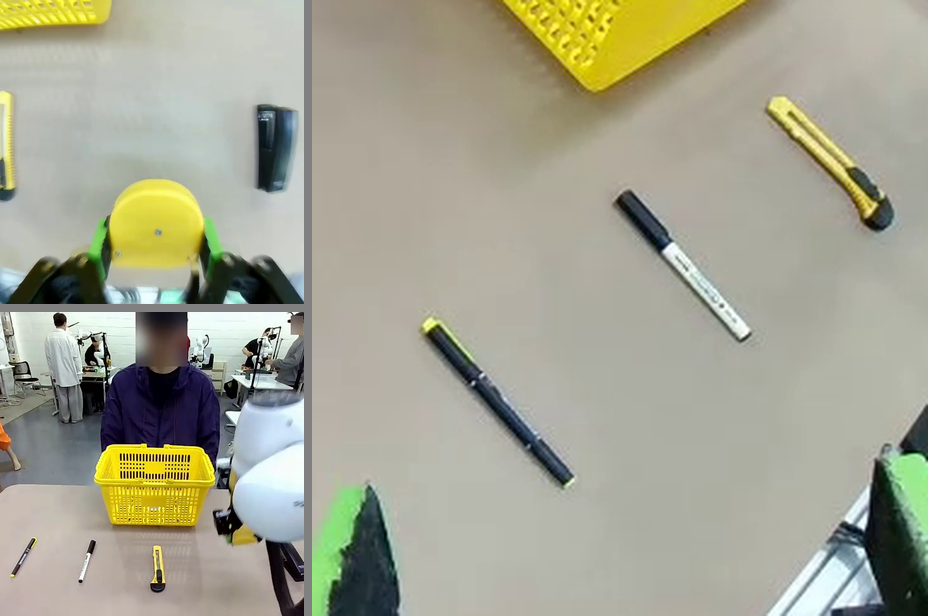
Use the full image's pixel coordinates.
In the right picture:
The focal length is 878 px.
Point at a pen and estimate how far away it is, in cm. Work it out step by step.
Location: (497, 403)
Opposite edges: (425, 320), (567, 483)
Apparent size = √((567 - 425)² + (483 - 320)²) = 216 px
Real size ≈ 13.3 cm
Distance from the camera = focal length · real size / apparent size = 878 · 13.3 / 216 = 54.1 cm
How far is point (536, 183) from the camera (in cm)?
61.9
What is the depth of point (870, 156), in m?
0.755
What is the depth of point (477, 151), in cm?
61.6
